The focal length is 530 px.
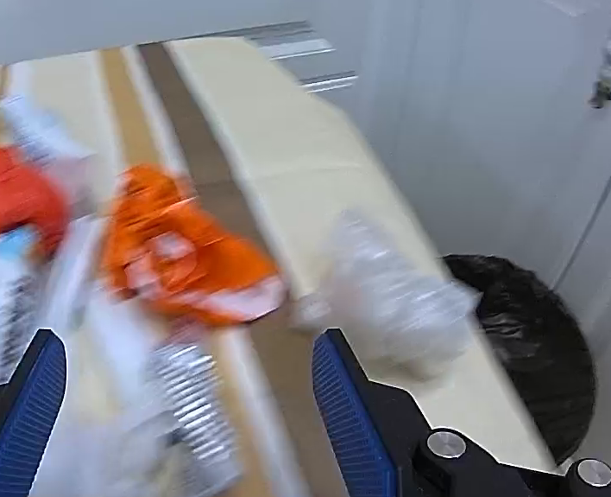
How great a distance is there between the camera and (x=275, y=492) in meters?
0.170

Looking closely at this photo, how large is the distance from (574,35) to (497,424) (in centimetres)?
43.5

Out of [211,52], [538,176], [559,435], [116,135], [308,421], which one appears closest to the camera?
[308,421]

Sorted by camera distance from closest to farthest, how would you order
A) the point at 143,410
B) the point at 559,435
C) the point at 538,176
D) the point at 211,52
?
the point at 143,410 < the point at 211,52 < the point at 559,435 < the point at 538,176

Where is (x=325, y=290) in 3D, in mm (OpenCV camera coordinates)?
(8, 16, 207)

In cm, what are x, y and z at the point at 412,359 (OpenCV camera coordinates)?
(4.0, 4.0, 18.9)

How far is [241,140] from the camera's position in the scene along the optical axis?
318 millimetres

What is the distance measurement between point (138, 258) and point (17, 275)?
5.0 centimetres

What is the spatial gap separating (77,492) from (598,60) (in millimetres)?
540

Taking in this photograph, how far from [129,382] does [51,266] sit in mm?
70

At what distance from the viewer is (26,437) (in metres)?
0.084

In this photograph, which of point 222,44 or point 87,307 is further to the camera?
point 222,44

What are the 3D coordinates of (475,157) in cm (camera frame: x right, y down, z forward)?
(22.4, -11.2, 66.0)

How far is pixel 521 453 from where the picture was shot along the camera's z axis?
18.7 cm

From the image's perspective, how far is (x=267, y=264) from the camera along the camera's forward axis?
0.229m

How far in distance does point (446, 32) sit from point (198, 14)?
31.2 cm

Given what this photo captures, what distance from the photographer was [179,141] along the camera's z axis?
0.312 metres

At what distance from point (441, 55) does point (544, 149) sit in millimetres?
191

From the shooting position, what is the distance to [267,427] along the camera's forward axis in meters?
0.187

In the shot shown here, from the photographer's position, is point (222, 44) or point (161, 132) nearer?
point (161, 132)

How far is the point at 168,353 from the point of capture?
0.589 ft

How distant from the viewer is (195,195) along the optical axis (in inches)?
10.86

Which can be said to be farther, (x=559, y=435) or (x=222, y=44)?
(x=559, y=435)
